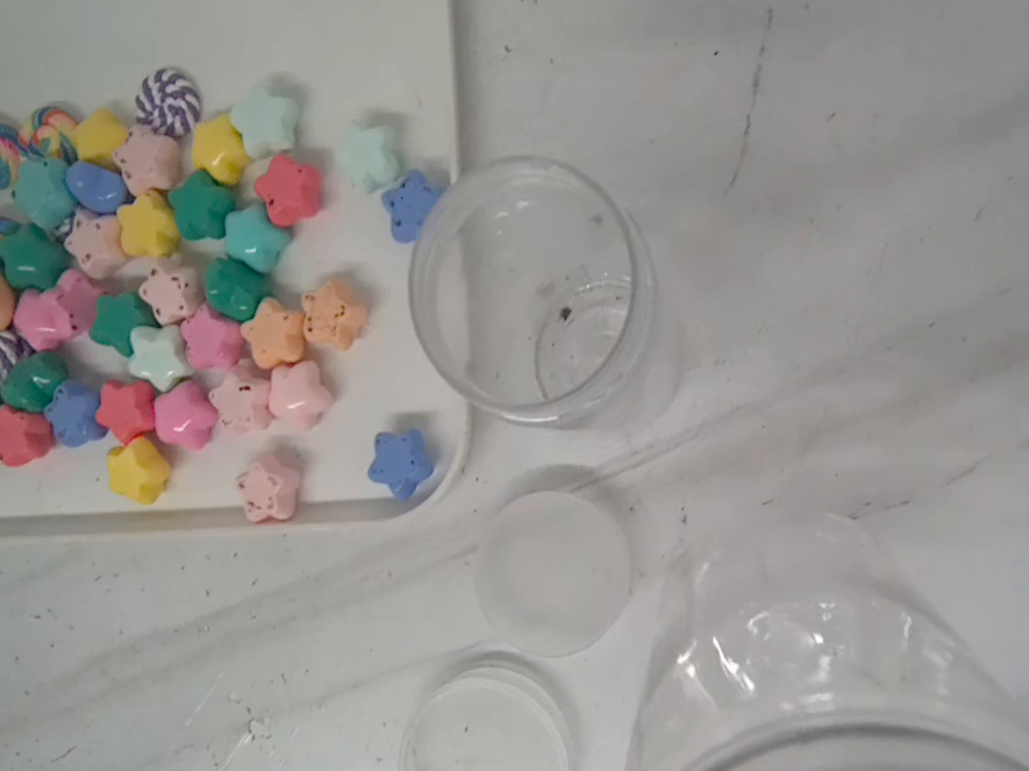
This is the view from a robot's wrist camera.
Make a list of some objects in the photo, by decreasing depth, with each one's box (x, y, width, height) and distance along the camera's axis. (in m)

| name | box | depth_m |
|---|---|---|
| rainbow swirl candy | [27, 105, 52, 59] | 0.308 |
| star-shaped bead | [72, 107, 56, 60] | 0.301 |
| star-shaped bead | [107, 436, 64, 69] | 0.297 |
| star-shaped bead | [129, 326, 64, 66] | 0.297 |
| star-shaped bead | [117, 191, 63, 67] | 0.296 |
| star-shaped bead | [192, 114, 59, 72] | 0.292 |
| star-shaped bead | [167, 170, 68, 71] | 0.291 |
| star-shaped bead | [228, 87, 71, 72] | 0.287 |

